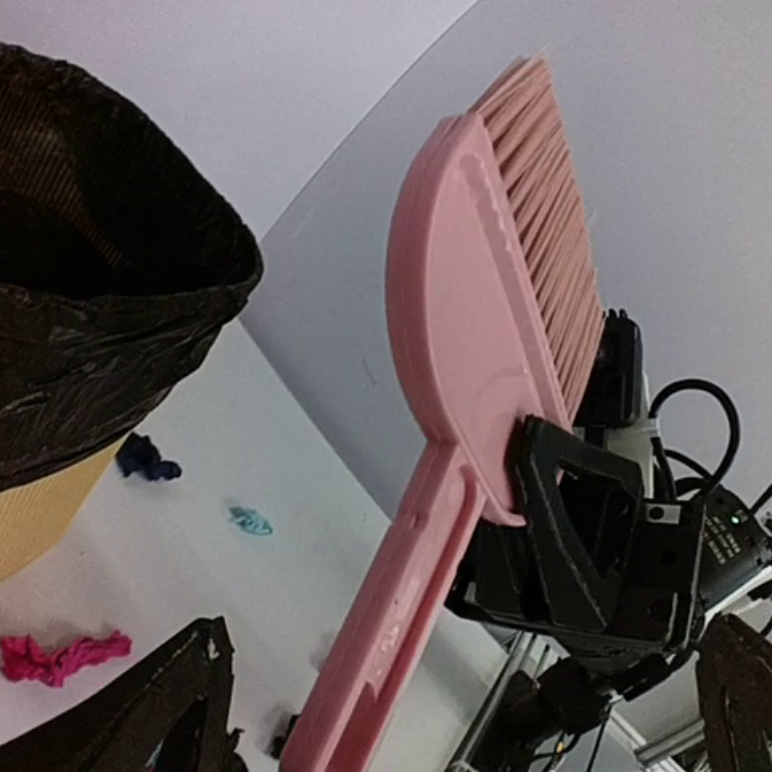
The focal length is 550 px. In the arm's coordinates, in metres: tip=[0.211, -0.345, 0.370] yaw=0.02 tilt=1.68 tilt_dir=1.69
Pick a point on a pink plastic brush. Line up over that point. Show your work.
Pink plastic brush: at (492, 301)
Going straight down, the gripper lands at: (401, 702)
Offset right in the image ≈ -0.034 m, after correcting for the viewing angle (in raw pixels, the point is right of the landing spot)
Offset up in the image ≈ 0.058 m
Image right, in the arm's axes = (cos(yaw), sin(yaw)) = (cos(0.02), sin(0.02)) = (1.000, 0.020)
Image up, in the arm's axes = (-sin(yaw), cos(yaw)) = (-0.020, 1.000)
Move = offset right × image right + offset up × image up = -0.034 × (1.000, 0.020) + 0.058 × (-0.020, 1.000) = (-0.035, 0.057) m
Target = tip + move = (0.211, -0.345) + (-0.035, 0.057) = (0.176, -0.288) m
Length of the move = √((-0.035)² + 0.057²) = 0.067 m
Already lined up (within 0.02 m)? 0.067 ≥ 0.02, so no
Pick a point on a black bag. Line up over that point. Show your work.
Black bag: at (111, 264)
Going straight down, the gripper lands at: (401, 702)
Offset right in the image ≈ -0.239 m
Offset up in the image ≈ 0.291 m
Image right, in the arm's axes = (cos(yaw), sin(yaw)) = (cos(0.02), sin(0.02)) = (1.000, 0.020)
Image up, in the arm's axes = (-sin(yaw), cos(yaw)) = (-0.020, 1.000)
Move = offset right × image right + offset up × image up = -0.239 × (1.000, 0.020) + 0.291 × (-0.020, 1.000) = (-0.245, 0.286) m
Target = tip + move = (0.211, -0.345) + (-0.245, 0.286) = (-0.034, -0.059) m
Length of the move = √((-0.245)² + 0.286²) = 0.377 m
Already lined up (within 0.02 m)? 0.377 ≥ 0.02, so no
